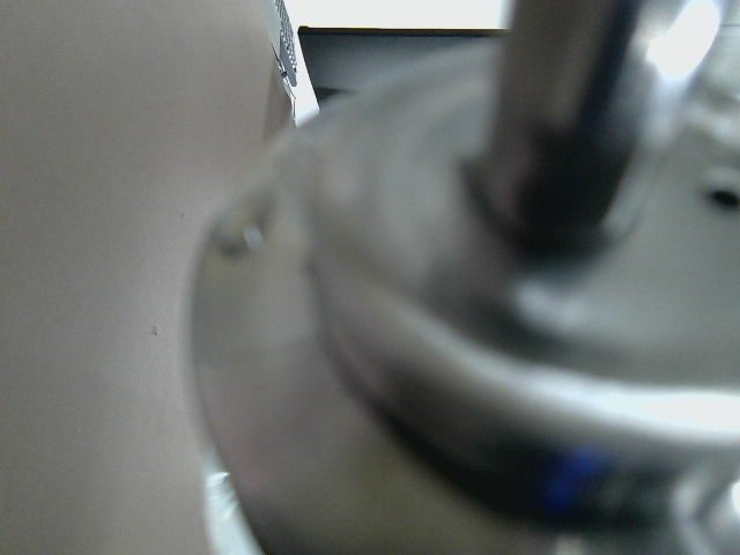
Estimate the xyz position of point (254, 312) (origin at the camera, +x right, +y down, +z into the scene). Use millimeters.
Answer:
(-49, 15, 223)

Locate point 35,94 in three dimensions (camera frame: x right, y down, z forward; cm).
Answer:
(-15.2, -8.2, 24.1)

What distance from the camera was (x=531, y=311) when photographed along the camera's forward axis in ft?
0.728

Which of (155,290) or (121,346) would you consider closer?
(121,346)

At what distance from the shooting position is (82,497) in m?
0.275

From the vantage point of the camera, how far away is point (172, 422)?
384 mm

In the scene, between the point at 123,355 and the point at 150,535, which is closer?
the point at 123,355

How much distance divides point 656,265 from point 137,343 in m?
0.293

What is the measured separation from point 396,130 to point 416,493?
17.9cm

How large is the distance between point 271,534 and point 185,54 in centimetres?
37.1

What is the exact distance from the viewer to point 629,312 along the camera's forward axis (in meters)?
0.220

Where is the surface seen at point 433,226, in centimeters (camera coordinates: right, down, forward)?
(2.8, -2.3, 24.2)

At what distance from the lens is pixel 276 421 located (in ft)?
0.621

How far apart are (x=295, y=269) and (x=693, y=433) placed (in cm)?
16.5

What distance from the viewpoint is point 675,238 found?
244 millimetres

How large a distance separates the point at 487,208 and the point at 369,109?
0.093 metres

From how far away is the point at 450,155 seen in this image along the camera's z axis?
262 mm

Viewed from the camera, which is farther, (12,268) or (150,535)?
(150,535)

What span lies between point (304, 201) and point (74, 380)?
0.148 meters

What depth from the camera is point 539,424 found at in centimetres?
18.9

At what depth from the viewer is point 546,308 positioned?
0.223 metres

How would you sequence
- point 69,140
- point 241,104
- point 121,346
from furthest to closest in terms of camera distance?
point 241,104 → point 121,346 → point 69,140

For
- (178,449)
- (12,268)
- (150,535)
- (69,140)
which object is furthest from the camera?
(178,449)
